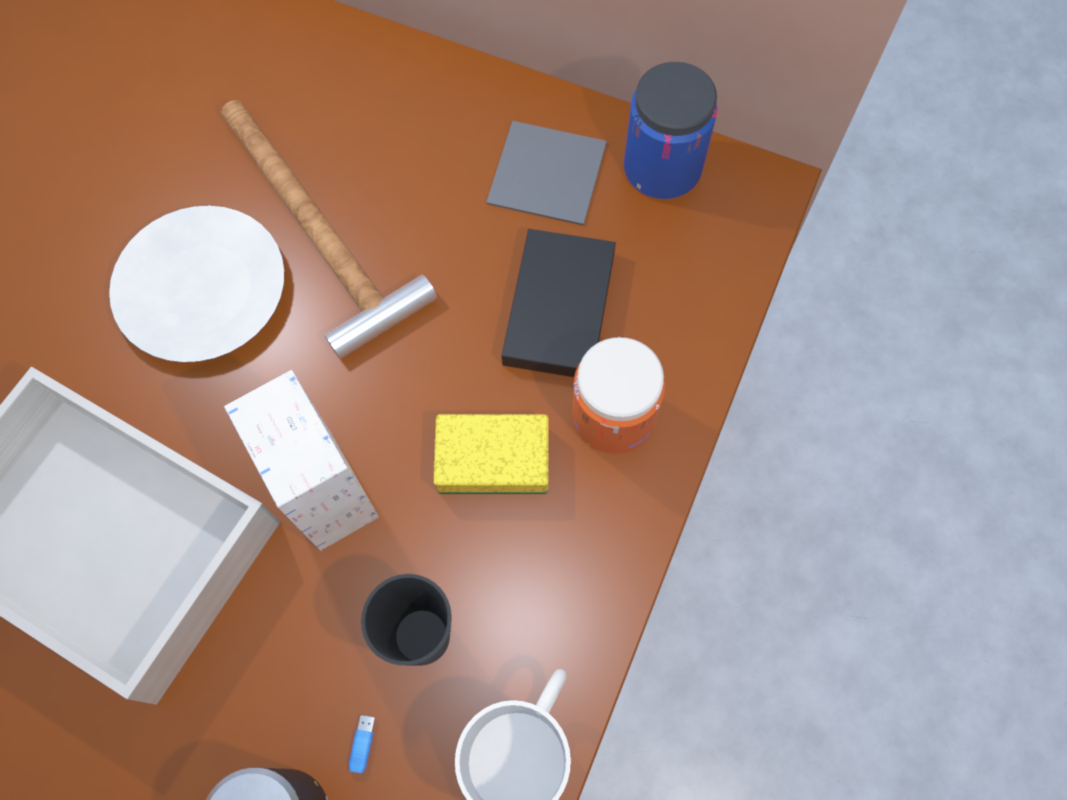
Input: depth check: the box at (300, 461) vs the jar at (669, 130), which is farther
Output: The jar is more distant.
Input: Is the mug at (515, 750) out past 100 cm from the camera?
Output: no
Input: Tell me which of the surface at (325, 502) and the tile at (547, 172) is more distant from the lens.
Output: The tile at (547, 172), it's more distant.
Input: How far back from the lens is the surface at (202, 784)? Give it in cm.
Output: I'd say 84 cm.
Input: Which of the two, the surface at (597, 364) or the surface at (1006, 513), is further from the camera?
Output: It's the surface at (1006, 513).
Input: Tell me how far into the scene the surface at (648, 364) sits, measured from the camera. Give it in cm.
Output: Looks like 86 cm.
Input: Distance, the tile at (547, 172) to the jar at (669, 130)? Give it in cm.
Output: 16 cm or so.
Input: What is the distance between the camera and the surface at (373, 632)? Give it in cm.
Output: It's 80 cm away.
